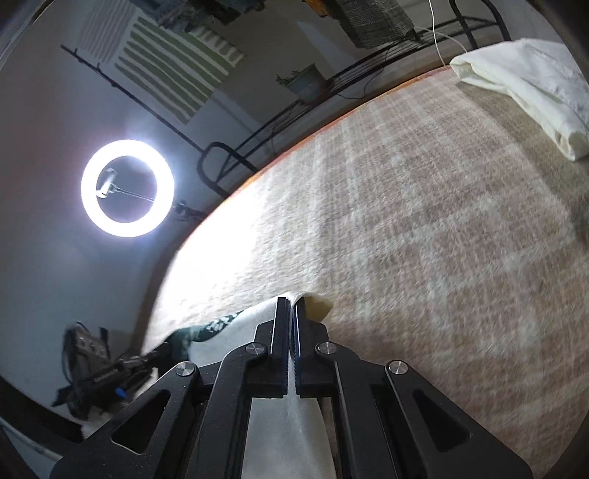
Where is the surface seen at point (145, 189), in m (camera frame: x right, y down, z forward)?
(-0.352, -0.138, 0.460)

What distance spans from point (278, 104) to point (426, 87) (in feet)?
3.582

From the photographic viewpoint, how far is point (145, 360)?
0.215 m

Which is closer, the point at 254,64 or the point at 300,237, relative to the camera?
the point at 300,237

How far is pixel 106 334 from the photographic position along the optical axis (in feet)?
0.834

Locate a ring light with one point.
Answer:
(127, 188)

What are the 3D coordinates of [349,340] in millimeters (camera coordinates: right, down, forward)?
(36, 57, 124)

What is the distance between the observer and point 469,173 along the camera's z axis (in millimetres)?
112

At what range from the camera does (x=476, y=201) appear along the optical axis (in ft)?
0.333

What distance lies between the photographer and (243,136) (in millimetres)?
1258

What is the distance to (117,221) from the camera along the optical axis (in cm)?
45.4

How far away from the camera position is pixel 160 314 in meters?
0.462

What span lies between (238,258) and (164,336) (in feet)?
0.844

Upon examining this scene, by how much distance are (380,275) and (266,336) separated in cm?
8.0

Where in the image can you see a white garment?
(534, 84)

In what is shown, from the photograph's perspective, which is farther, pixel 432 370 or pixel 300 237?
pixel 300 237

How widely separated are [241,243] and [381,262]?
20.2cm

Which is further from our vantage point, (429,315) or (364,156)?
(364,156)

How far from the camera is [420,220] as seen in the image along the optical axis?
127 mm
